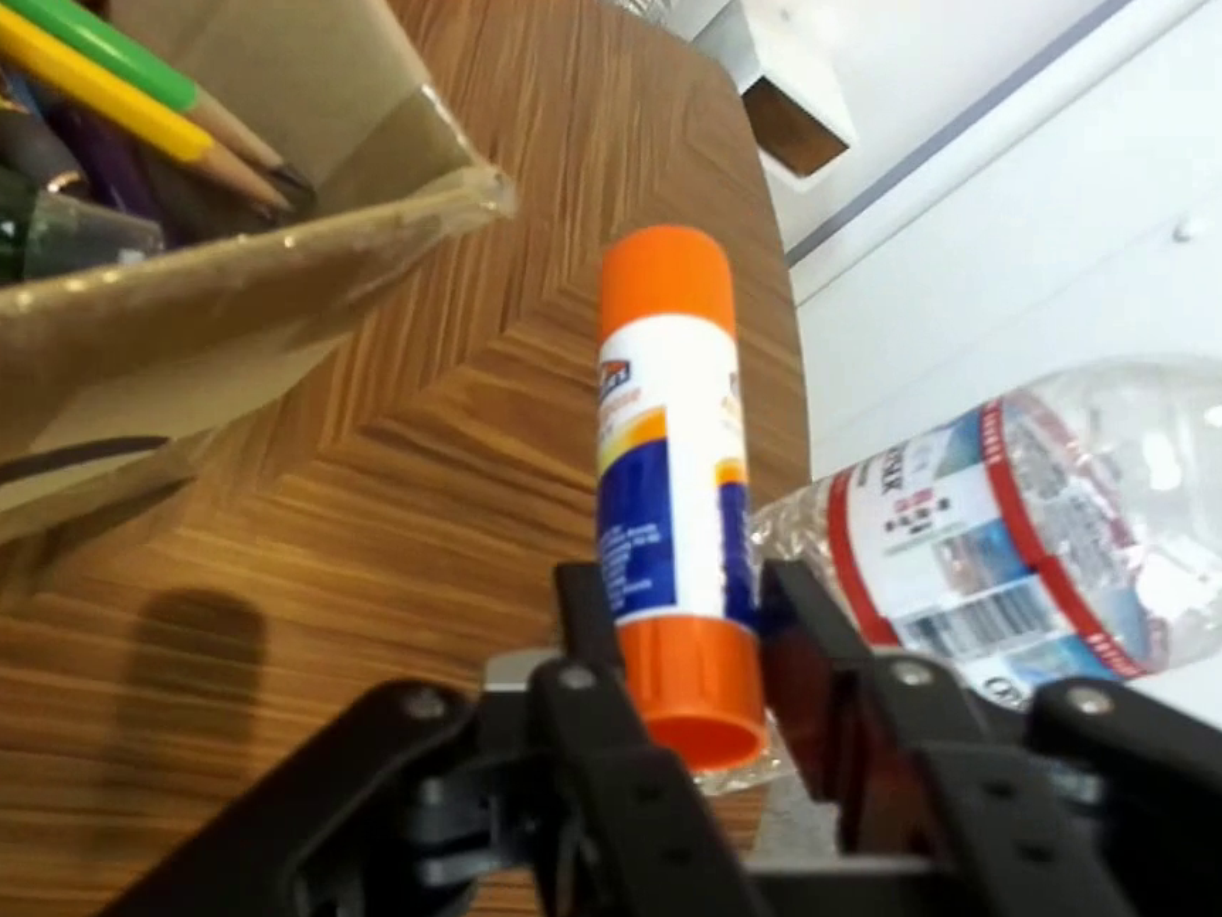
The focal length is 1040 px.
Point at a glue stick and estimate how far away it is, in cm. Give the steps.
Position in the image: (668, 408)
Edge pixels: (597, 504), (746, 493)
Span in the image = sqrt((746 - 597)^2 + (504 - 493)^2) = 149 px
True span ≈ 2.5 cm
Distance from the camera = focal length * true span / span in the image = 1040 * 2.5 / 149 = 17.4 cm
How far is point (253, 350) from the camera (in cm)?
16.6
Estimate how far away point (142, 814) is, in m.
0.192
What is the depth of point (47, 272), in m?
0.152
